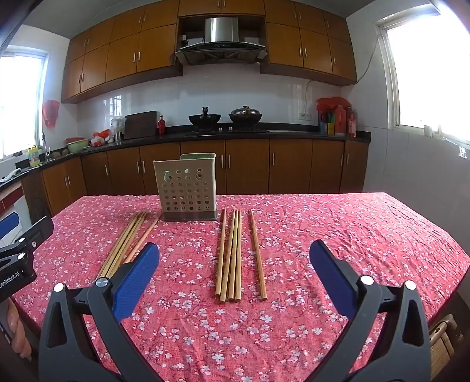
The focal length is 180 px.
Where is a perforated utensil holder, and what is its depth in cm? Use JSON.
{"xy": [185, 181], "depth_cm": 37.4}
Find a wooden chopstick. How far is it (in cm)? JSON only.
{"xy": [231, 236], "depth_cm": 34.2}
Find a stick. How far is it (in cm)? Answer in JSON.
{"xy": [253, 223], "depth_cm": 38.8}
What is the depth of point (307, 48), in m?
1.36
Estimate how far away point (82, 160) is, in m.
1.38
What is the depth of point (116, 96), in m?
1.70
